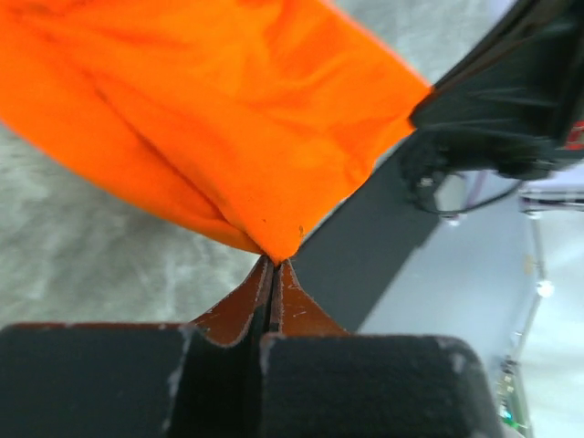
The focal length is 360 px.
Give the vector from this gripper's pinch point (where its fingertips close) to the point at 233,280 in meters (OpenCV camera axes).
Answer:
(-0.036, 0.026, 0.113)

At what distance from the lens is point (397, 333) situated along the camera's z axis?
0.41 meters

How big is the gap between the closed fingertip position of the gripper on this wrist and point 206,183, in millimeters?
62

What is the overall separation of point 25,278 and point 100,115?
0.09m

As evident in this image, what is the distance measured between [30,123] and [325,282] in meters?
0.24

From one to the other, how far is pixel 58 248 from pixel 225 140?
0.11 m

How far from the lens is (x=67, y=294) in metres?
0.19

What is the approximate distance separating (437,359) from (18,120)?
0.685ft

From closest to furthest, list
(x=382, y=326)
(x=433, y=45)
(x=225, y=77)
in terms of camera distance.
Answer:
(x=225, y=77), (x=382, y=326), (x=433, y=45)

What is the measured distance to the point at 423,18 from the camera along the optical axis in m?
0.43

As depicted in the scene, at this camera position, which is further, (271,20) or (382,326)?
(382,326)

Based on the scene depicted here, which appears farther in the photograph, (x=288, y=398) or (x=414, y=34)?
(x=414, y=34)

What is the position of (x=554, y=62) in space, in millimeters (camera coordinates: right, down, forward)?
(135, -82, 181)

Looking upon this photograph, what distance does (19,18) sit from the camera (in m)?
0.17

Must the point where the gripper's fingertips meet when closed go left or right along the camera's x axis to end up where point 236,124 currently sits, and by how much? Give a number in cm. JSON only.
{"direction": "left", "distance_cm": 2.5}

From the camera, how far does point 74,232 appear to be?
192mm

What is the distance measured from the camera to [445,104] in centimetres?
21.5

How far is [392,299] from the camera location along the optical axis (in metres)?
0.40

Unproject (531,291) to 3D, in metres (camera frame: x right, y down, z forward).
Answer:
(0.531, 0.155, 0.779)

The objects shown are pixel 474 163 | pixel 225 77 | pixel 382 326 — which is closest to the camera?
pixel 225 77

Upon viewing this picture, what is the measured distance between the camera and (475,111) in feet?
0.70

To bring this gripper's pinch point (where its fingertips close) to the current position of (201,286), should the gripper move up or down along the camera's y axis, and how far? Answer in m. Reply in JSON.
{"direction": "down", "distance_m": 0.027}

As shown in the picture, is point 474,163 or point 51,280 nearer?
point 51,280

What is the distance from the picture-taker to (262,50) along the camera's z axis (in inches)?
8.97

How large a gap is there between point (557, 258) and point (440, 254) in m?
0.46

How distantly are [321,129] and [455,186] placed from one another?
344mm

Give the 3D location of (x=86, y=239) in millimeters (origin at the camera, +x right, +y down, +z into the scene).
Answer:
(-113, 10, 197)
